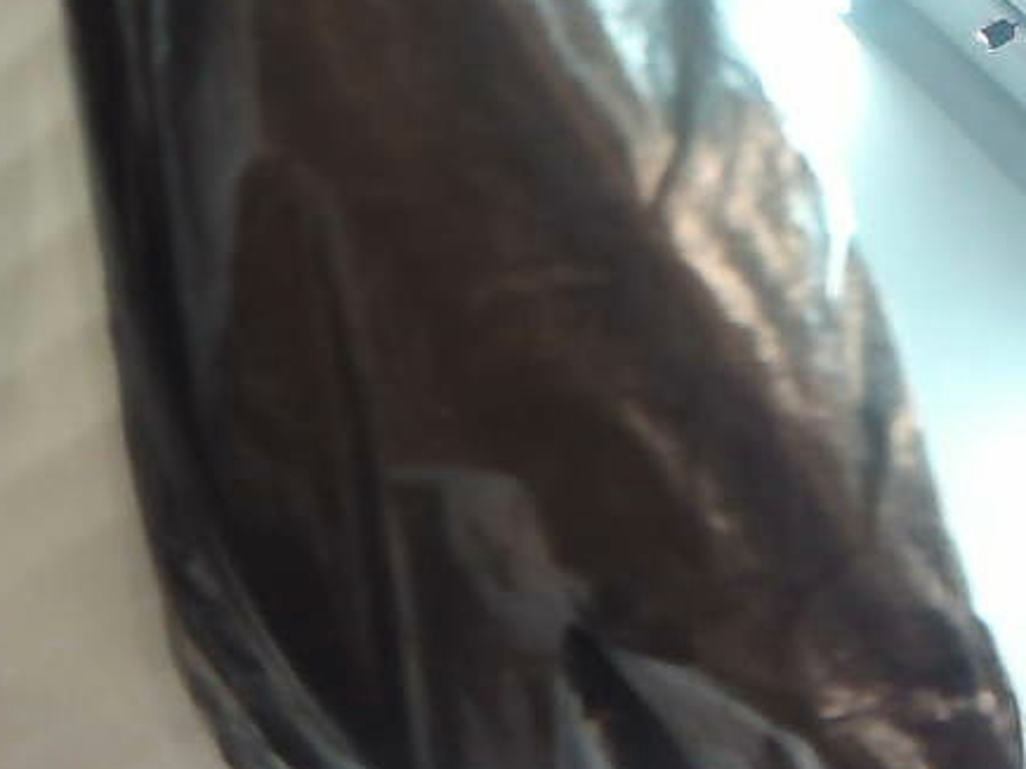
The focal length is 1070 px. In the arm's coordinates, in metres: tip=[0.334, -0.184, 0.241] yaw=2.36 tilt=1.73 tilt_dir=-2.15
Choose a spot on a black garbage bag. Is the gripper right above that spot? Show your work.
Black garbage bag: at (527, 456)
Going straight down, the gripper lands at: (262, 665)
Error right in the image ≈ -0.001 m
Error up in the image ≈ 0.001 m
Image right, in the arm's axes = (cos(yaw), sin(yaw)) = (cos(2.36), sin(2.36)) = (-0.710, 0.704)
Image up, in the arm's axes = (-sin(yaw), cos(yaw)) = (-0.704, -0.710)
Move = error right × image right + error up × image up = -0.001 × (-0.710, 0.704) + 0.001 × (-0.704, -0.710) = (0.000, -0.001) m
Target = tip + move = (0.334, -0.184) + (0.000, -0.001) = (0.334, -0.185) m
Distance to move = √(0.000² + (-0.001)²) = 0.001 m
Lined up (within 0.02 m)? 0.001 < 0.02, so yes
